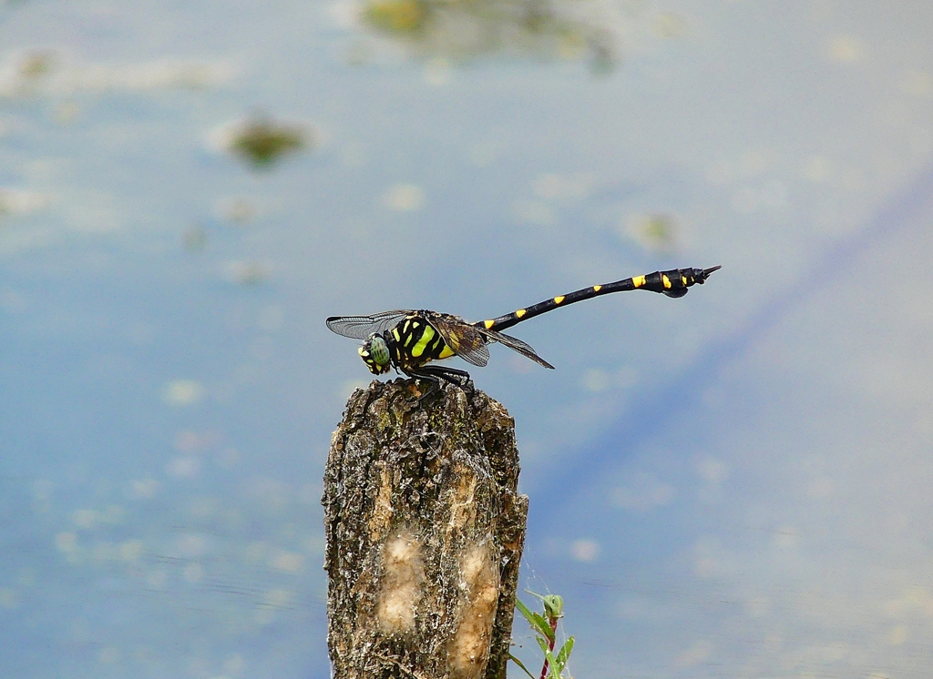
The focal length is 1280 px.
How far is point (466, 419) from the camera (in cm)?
23.8
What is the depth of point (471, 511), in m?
0.233
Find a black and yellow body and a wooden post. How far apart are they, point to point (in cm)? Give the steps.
Black and yellow body: pixel (472, 339), depth ≈ 25.0 cm
Wooden post: pixel (423, 535), depth ≈ 23.3 cm
Difference in the image plane ≈ 3.7 cm
Depth difference = 25.0 - 23.3 = 1.7 cm
Straight-line distance = √(difference in the image plane² + depth difference²) = √(3.7² + 1.7²) = 4.1 cm
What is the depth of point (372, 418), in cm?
23.8
